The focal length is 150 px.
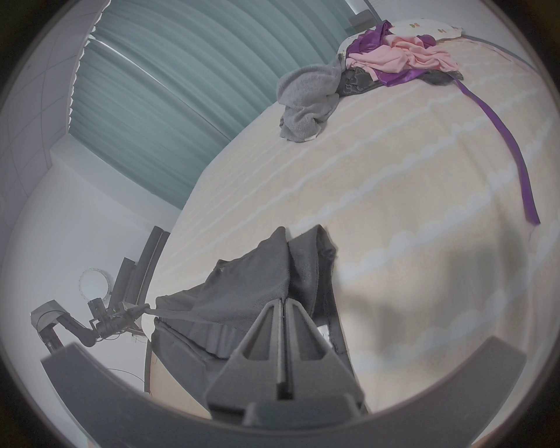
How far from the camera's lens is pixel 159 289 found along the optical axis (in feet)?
1.69

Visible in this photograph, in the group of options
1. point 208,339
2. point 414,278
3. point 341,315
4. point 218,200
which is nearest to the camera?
point 414,278

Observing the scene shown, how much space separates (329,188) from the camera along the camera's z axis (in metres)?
0.19

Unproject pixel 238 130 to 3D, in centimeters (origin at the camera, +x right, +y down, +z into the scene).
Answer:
(-40.8, -92.8, 132.6)

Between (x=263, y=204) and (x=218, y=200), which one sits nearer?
(x=263, y=204)

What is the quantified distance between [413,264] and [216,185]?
0.65m

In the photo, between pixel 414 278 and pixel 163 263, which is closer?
pixel 414 278

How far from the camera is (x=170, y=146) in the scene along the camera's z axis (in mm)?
1384

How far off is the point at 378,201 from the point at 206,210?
1.728 feet

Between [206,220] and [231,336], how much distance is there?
0.38 meters

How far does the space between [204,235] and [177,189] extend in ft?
6.77

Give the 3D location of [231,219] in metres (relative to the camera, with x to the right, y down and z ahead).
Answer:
(-0.110, -0.010, 0.332)

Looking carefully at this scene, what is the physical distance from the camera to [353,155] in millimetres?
188

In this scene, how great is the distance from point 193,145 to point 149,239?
1494 mm

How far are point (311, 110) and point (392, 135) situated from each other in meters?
0.17

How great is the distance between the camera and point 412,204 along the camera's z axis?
0.11 metres

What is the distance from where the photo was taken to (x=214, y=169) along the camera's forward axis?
35.45 inches

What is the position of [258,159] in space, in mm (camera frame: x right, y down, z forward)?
(-61, -188, 417)

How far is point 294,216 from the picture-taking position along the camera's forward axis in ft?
0.68

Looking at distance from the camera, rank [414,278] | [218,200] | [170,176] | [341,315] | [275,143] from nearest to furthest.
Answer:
[414,278] → [341,315] → [275,143] → [218,200] → [170,176]

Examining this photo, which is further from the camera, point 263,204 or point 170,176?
point 170,176

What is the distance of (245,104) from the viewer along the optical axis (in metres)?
1.14

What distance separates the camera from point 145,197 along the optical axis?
1.88 metres
